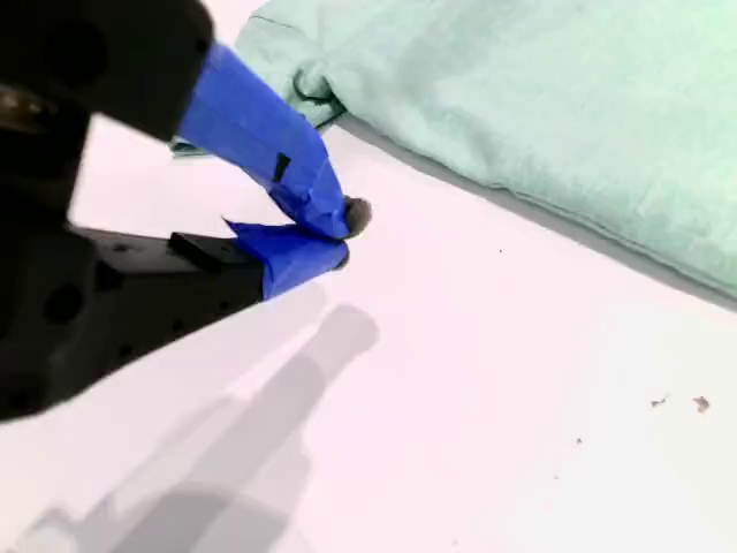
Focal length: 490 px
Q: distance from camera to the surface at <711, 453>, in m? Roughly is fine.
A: 0.10 metres
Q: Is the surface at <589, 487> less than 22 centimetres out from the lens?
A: Yes
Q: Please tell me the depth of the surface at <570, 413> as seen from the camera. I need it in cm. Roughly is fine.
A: 11 centimetres
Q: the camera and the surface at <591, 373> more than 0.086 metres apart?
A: Yes
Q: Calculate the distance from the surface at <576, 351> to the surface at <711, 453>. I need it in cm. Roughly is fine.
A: 3 centimetres
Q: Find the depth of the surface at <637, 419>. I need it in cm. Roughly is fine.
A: 10 centimetres
